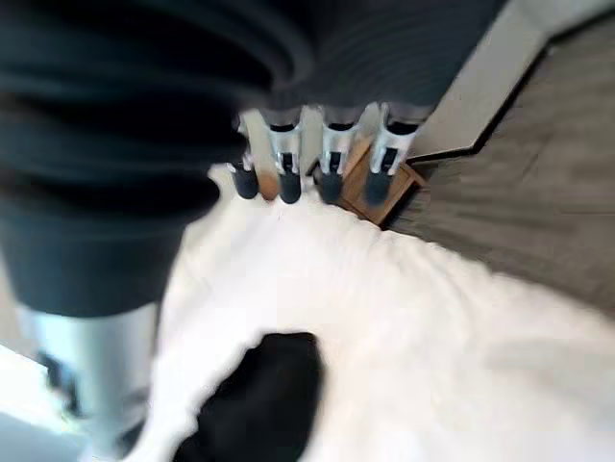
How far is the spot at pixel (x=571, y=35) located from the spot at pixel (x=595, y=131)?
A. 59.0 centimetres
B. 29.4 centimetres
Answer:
A
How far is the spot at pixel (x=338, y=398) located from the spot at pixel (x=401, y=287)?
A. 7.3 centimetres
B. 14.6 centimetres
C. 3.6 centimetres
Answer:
B
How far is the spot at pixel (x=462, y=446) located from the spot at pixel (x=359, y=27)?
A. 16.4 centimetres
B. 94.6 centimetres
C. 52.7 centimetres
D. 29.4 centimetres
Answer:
D
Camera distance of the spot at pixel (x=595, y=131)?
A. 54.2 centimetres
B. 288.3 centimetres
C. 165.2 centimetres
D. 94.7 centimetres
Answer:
D
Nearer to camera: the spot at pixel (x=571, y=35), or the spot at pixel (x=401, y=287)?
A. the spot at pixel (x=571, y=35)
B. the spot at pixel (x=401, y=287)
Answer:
B
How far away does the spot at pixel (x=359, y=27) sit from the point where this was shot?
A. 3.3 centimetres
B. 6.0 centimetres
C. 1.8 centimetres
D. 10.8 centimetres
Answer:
B
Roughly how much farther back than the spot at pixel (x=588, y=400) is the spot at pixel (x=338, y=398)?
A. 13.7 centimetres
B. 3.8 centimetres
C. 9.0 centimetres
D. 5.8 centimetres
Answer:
A
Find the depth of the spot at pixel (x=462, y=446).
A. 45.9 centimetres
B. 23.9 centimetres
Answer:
B
